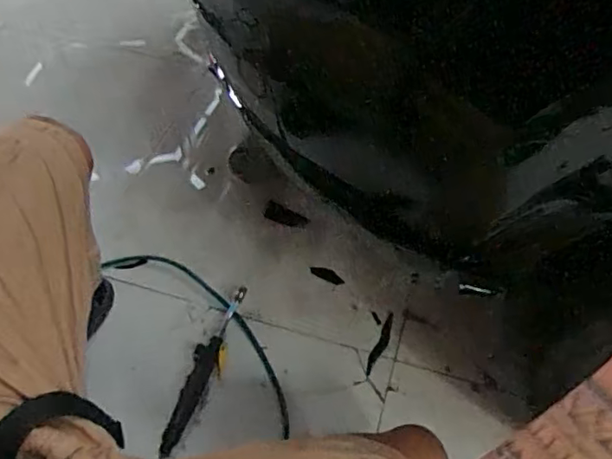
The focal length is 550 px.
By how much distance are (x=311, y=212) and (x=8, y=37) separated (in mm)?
1119

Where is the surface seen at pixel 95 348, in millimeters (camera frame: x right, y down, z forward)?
(-343, 194, 904)

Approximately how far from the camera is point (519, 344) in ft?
2.756

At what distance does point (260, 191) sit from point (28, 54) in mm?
943

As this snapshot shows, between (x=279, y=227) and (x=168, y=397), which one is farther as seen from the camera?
(x=279, y=227)

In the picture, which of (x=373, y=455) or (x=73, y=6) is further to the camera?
(x=73, y=6)

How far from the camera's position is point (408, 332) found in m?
0.907

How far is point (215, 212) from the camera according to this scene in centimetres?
107.4

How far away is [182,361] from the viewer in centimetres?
88.4

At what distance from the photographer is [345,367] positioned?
2.895 ft

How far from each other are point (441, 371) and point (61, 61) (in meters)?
1.284

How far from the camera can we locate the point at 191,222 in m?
1.073

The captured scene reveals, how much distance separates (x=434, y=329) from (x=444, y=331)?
1.7 centimetres

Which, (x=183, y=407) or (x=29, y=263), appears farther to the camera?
(x=183, y=407)

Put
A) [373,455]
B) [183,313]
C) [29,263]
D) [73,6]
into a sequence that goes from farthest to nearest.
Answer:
[73,6], [183,313], [373,455], [29,263]

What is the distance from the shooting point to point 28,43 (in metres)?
1.550

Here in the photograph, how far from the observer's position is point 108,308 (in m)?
0.948

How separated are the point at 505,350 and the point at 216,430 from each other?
17.90 inches

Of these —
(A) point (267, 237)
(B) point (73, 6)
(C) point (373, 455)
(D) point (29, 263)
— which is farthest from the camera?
(B) point (73, 6)

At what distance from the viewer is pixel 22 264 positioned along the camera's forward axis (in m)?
0.502

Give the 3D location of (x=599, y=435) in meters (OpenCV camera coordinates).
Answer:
(0.153, 0.107, 0.283)

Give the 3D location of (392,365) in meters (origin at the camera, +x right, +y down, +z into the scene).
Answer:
(0.139, 0.218, 0.879)

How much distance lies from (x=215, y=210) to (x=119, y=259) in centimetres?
20.0
